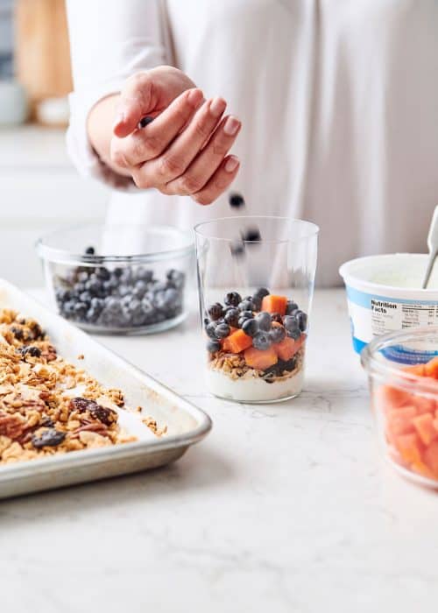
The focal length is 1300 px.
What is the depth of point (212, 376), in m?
0.855
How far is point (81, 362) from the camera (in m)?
0.901
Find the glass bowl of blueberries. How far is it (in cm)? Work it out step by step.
Position in the image: (119, 277)
Edges: (44, 270), (187, 280)
Apparent span = √((187 - 44)² + (280 - 270)²) = 143 px
Physical span ≈ 11.3 cm
Distance from the camera = focal length × physical span / apparent span = 1300 × 11.3 / 143 = 102.7 cm
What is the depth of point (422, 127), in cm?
110.8
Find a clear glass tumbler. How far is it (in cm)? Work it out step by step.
Position in the image: (256, 304)
Edges: (254, 402), (257, 216)
Apparent span = √((257 - 254)² + (402 - 216)²) = 186 px
Physical span ≈ 12.0 cm
Distance from the camera = focal length × physical span / apparent span = 1300 × 12.0 / 186 = 83.9 cm
